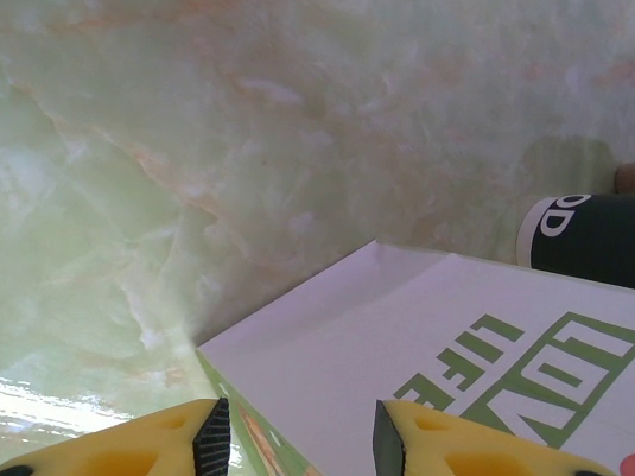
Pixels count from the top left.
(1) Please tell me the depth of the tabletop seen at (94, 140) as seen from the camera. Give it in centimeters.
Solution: The depth is 17.3 cm.
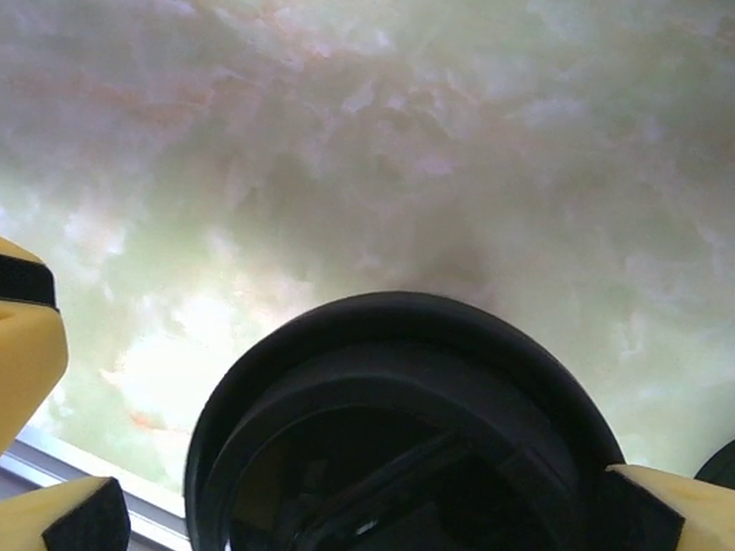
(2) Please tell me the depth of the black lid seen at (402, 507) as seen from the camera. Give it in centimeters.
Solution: The depth is 9.7 cm.
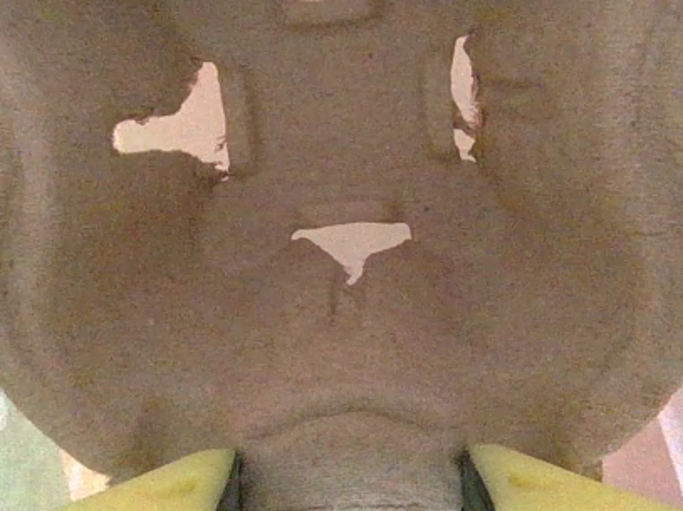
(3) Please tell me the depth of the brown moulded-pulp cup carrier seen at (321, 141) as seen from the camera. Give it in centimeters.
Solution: The depth is 11.3 cm.
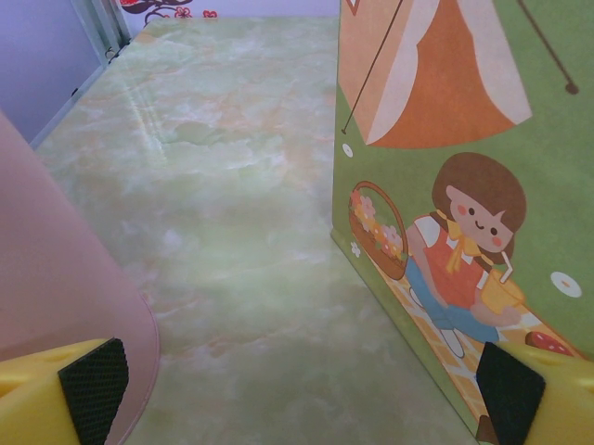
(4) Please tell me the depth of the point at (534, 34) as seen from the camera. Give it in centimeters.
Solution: The depth is 6.4 cm.
